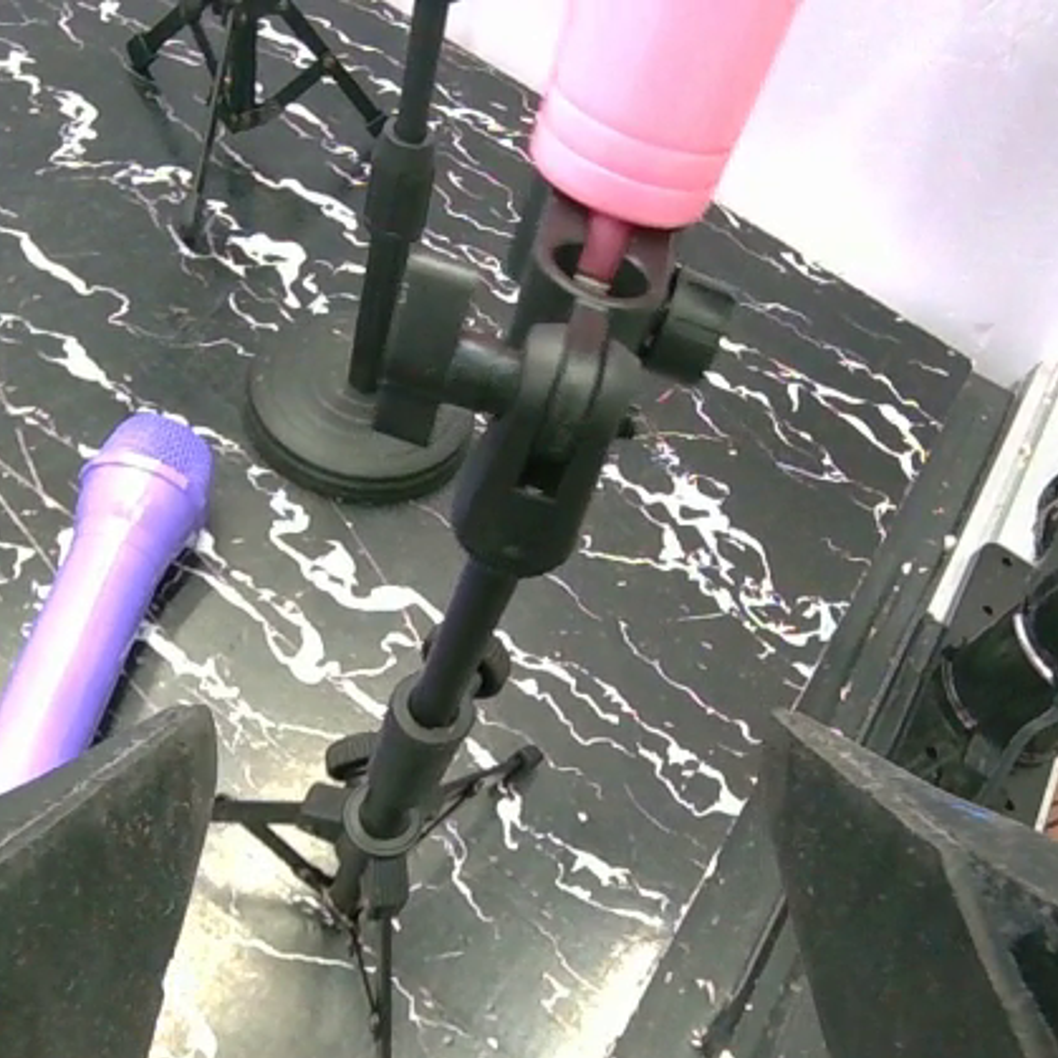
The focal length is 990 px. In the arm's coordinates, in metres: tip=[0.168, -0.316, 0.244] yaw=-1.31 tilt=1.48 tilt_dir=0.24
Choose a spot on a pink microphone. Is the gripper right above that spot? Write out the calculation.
Pink microphone: at (655, 87)
Spot straight below the gripper: (323, 1041)
Gap right in the image: about 0.007 m
Gap up in the image: about 0.066 m
Image right, in the arm's axes = (cos(yaw), sin(yaw)) = (cos(-1.31), sin(-1.31)) = (0.258, -0.966)
Image up, in the arm's axes = (-sin(yaw), cos(yaw)) = (0.966, 0.258)
Move = gap right * image right + gap up * image up = 0.007 * (0.258, -0.966) + 0.066 * (0.966, 0.258) = (0.066, 0.010) m
Goal = tip + move = (0.168, -0.316) + (0.066, 0.010) = (0.234, -0.306) m
Distance to move = sqrt(0.066^2 + 0.010^2) = 0.067 m
Lined up (within 0.02 m)? 0.067 >= 0.02, so no
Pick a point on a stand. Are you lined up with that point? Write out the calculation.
Stand: at (554, 392)
Spot straight below the gripper: (323, 1041)
Gap right in the image: about -0.001 m
Gap up in the image: about 0.031 m
Image right, in the arm's axes = (cos(yaw), sin(yaw)) = (cos(-1.31), sin(-1.31)) = (0.258, -0.966)
Image up, in the arm's axes = (-sin(yaw), cos(yaw)) = (0.966, 0.258)
Move = gap right * image right + gap up * image up = -0.001 * (0.258, -0.966) + 0.031 * (0.966, 0.258) = (0.030, 0.009) m
Goal = tip + move = (0.168, -0.316) + (0.030, 0.009) = (0.198, -0.307) m
Distance to move = sqrt(0.030^2 + 0.009^2) = 0.031 m
Lined up (within 0.02 m)? 0.031 >= 0.02, so no
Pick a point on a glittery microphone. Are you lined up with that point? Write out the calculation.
Glittery microphone: at (145, 486)
Spot straight below the gripper: (323, 1041)
Gap right in the image: about -0.091 m
Gap up in the image: about 0.182 m
Image right, in the arm's axes = (cos(yaw), sin(yaw)) = (cos(-1.31), sin(-1.31)) = (0.258, -0.966)
Image up, in the arm's axes = (-sin(yaw), cos(yaw)) = (0.966, 0.258)
Move = gap right * image right + gap up * image up = -0.091 * (0.258, -0.966) + 0.182 * (0.966, 0.258) = (0.152, 0.135) m
Goal = tip + move = (0.168, -0.316) + (0.152, 0.135) = (0.320, -0.181) m
Distance to move = sqrt(0.152^2 + 0.135^2) = 0.203 m
Lined up (within 0.02 m)? 0.203 >= 0.02, so no
